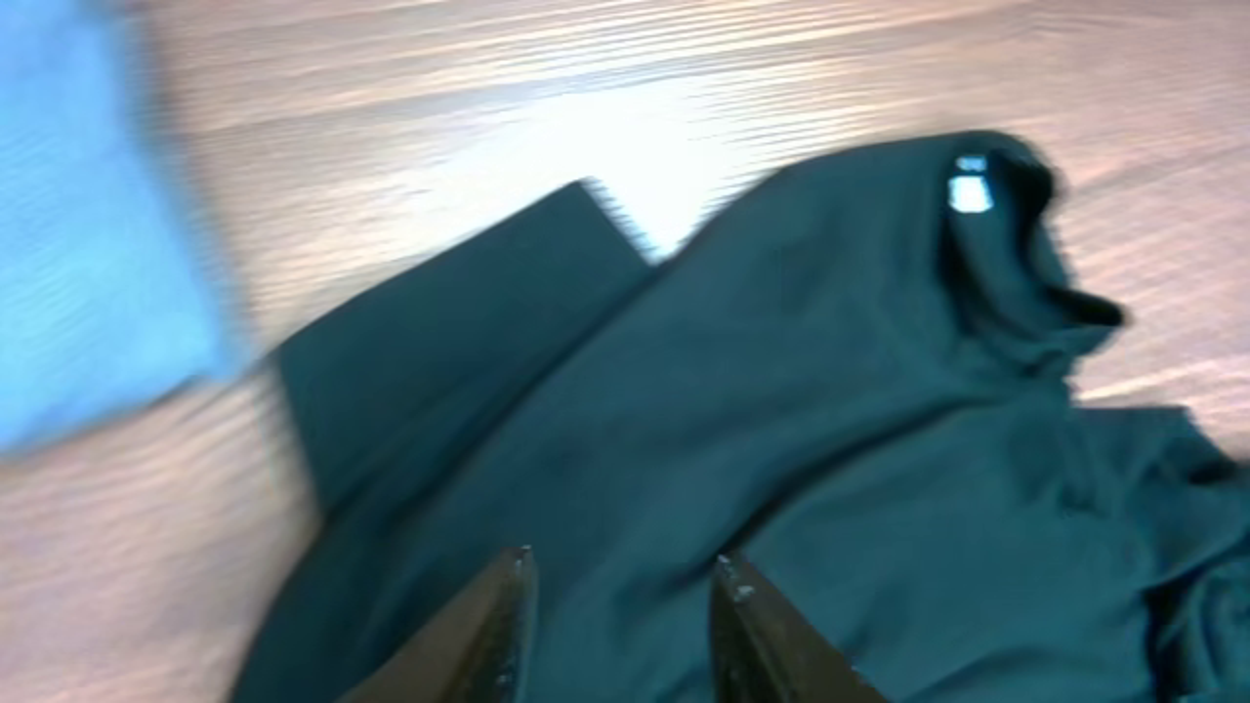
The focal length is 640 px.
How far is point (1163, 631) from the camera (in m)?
0.331
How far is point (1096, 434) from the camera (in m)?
0.335
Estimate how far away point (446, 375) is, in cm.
27.5
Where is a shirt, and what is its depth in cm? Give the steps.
Pixel: (840, 391)
Opposite edges: (291, 416), (1188, 416)
Apparent span = 1188 - 291 = 897 px
Real span ≈ 45.9 cm
Depth = focal length · real span / apparent span = 640 · 45.9 / 897 = 32.7 cm
